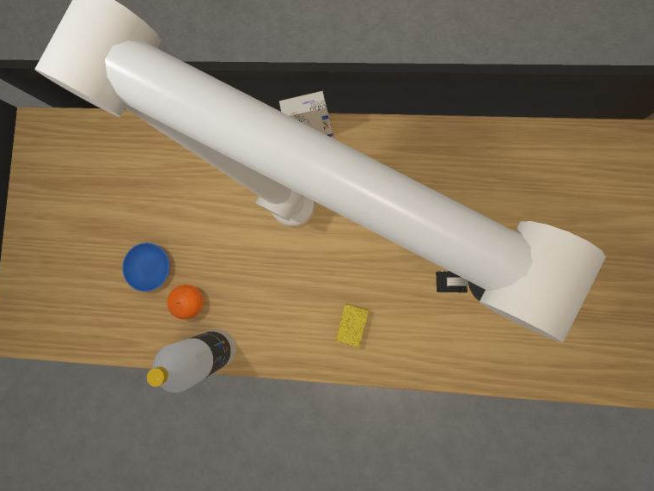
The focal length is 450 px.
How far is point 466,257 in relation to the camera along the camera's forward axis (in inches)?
15.46

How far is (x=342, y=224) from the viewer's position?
3.449ft

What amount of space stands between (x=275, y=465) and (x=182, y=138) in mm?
1714

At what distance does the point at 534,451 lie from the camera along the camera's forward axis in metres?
1.809

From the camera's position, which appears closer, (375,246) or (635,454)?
(375,246)

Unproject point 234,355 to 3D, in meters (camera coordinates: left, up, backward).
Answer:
(0.216, -0.256, -1.048)

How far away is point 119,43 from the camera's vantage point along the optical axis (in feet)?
1.302

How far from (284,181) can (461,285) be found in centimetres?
29.3

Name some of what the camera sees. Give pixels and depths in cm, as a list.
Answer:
- bowl (145, 266): 108.4 cm
- sponge (351, 325): 100.7 cm
- bottle (192, 360): 81.5 cm
- box (308, 111): 89.2 cm

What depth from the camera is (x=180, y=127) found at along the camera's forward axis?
410 mm

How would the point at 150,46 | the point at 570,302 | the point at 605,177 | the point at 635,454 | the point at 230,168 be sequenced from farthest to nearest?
the point at 635,454 → the point at 605,177 → the point at 230,168 → the point at 150,46 → the point at 570,302

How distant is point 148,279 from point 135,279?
0.096 ft

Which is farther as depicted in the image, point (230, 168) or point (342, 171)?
point (230, 168)

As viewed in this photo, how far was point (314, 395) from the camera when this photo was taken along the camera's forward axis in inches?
75.01

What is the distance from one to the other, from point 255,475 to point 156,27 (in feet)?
6.743

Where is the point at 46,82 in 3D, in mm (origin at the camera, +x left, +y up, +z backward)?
(700, 406, -1118)

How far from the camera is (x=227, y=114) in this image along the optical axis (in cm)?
39.2

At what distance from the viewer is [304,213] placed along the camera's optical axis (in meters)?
1.026
